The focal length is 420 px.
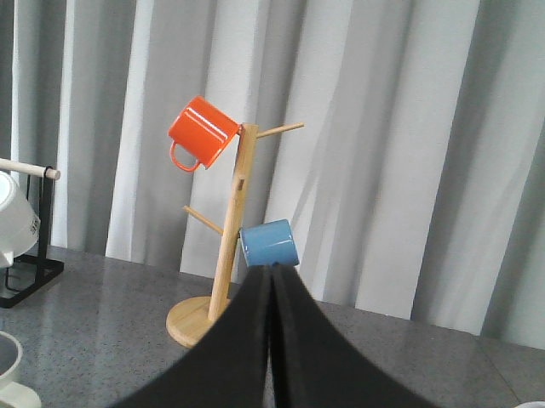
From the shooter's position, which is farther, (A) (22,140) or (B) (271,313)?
(A) (22,140)

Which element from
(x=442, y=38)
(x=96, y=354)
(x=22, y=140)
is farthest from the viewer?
(x=22, y=140)

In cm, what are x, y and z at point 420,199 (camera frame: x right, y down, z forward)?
(23.9, 0.8, 66.8)

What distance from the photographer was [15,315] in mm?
540

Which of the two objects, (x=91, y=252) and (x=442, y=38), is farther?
(x=91, y=252)

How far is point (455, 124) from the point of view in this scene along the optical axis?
2.195 feet

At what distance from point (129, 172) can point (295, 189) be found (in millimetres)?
279

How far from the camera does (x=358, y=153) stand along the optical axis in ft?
2.251

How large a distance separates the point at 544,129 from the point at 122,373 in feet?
2.239

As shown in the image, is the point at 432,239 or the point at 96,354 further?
the point at 432,239

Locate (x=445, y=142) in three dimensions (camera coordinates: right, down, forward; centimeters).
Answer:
(26.8, -7.9, 64.3)

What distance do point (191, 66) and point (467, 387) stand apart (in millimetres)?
627

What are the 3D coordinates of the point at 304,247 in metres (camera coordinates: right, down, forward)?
(0.059, 0.092, 0.713)

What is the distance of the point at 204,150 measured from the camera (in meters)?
0.527

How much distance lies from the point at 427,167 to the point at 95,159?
560 mm

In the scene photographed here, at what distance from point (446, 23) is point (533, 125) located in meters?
0.196

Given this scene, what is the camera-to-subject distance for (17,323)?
1.730 feet

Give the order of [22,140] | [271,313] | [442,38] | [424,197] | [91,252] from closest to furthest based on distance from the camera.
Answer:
[271,313] → [442,38] → [424,197] → [22,140] → [91,252]

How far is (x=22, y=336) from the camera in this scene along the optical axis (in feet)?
1.653

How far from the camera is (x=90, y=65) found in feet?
2.249

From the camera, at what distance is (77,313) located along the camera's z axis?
572mm

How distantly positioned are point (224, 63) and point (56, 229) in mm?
422

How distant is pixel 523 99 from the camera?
2.033 ft
